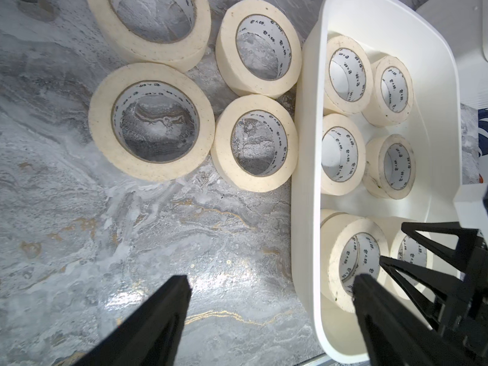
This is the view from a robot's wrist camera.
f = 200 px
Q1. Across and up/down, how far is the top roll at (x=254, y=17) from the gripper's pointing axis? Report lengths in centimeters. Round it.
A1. Shift 2 centimeters left and 14 centimeters up.

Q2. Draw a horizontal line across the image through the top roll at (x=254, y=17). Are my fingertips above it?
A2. No.

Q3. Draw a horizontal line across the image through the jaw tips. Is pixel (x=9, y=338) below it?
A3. Yes.

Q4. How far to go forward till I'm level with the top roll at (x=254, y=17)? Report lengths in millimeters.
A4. Estimated 256 millimeters.

